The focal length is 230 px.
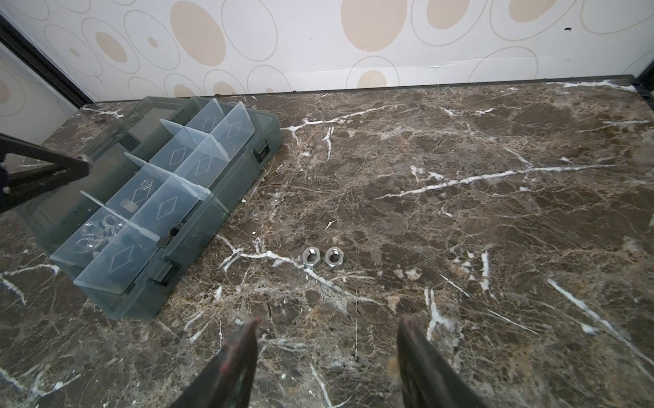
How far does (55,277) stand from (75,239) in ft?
0.337

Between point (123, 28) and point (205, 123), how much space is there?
0.304 m

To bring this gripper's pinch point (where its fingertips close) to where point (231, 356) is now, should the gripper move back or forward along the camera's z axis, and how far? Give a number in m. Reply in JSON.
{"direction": "back", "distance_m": 0.022}

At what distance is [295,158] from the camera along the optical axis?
1.199ft

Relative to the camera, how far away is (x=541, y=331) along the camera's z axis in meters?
0.202

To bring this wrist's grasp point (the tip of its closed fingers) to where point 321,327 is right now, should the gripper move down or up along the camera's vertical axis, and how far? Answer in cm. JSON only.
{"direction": "down", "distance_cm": 6.9}

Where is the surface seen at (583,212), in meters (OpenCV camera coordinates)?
(0.280, 0.010, 0.248)

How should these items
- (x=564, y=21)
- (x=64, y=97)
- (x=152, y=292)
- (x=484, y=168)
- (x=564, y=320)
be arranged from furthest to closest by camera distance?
(x=64, y=97) > (x=564, y=21) > (x=484, y=168) > (x=152, y=292) > (x=564, y=320)

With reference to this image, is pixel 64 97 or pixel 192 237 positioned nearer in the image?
pixel 192 237

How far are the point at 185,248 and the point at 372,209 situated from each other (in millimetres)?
233

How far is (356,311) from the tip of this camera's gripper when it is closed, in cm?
15.3

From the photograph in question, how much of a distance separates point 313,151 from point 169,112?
1.195 feet

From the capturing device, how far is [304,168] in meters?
0.350

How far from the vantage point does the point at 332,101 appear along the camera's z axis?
42.6 cm

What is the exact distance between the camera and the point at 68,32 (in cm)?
49.2

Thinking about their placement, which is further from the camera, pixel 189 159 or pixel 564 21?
pixel 564 21

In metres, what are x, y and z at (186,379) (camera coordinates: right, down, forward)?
(-0.139, 0.166, 0.229)

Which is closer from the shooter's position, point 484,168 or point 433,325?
point 433,325

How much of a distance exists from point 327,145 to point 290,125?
0.089 metres

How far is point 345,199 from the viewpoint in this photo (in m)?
0.308

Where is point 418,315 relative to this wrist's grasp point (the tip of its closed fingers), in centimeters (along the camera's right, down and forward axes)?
(9.0, 5.3, 12.9)

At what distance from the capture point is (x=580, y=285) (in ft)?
0.703

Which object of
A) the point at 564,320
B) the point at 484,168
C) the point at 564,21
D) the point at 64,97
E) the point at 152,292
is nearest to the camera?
the point at 564,320

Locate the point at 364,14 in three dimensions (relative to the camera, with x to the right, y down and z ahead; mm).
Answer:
(63, -288, 375)

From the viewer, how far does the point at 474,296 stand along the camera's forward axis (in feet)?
0.737

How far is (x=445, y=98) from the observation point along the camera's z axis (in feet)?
1.244

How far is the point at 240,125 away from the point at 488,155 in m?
0.367
